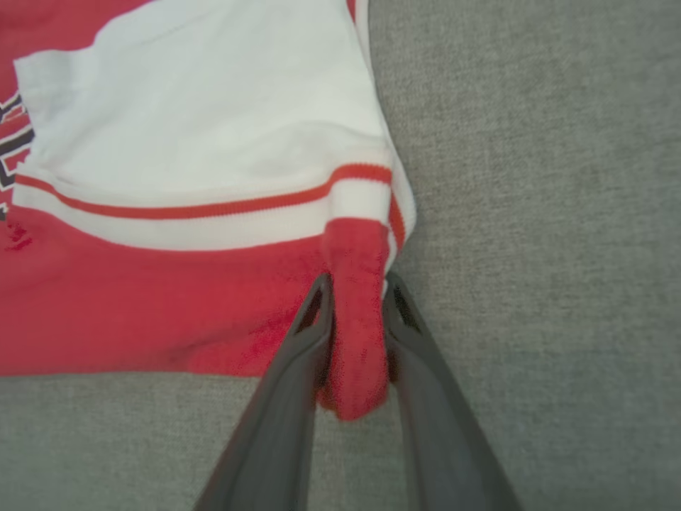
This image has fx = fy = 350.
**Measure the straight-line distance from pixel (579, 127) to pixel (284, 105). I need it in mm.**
86 mm

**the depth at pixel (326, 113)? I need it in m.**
0.109 m

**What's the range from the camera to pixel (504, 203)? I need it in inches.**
3.7 in

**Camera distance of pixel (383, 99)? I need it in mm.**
109 mm

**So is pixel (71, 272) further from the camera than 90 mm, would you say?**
yes

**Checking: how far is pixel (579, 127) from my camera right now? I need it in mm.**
91 mm

